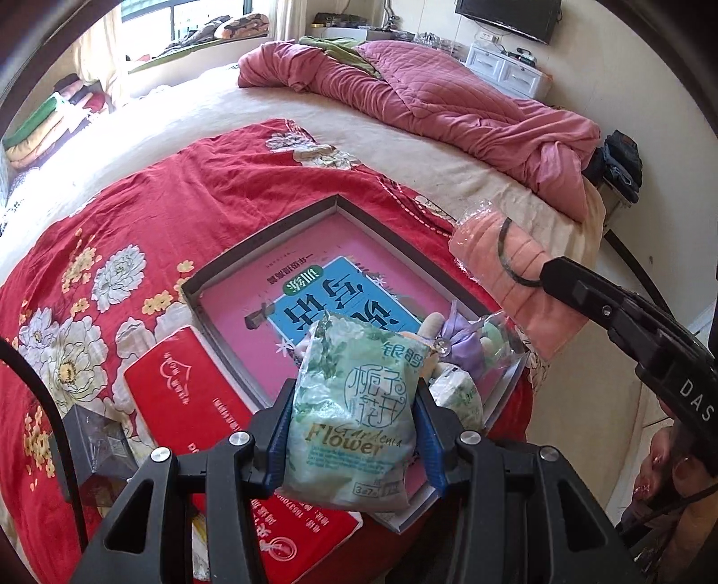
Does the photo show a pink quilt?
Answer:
Yes.
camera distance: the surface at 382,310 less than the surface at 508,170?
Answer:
Yes.
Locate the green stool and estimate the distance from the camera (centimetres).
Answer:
The camera can't see the green stool from here.
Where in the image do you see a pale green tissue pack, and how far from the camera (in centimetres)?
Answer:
354,413, 9.0 centimetres
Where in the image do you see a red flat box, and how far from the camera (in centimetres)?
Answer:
188,404, 14.2 centimetres
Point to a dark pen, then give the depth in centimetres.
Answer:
I can't tell, because I don't see any dark pen.
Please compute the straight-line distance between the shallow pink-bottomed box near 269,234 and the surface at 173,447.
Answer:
About 24.2 centimetres.
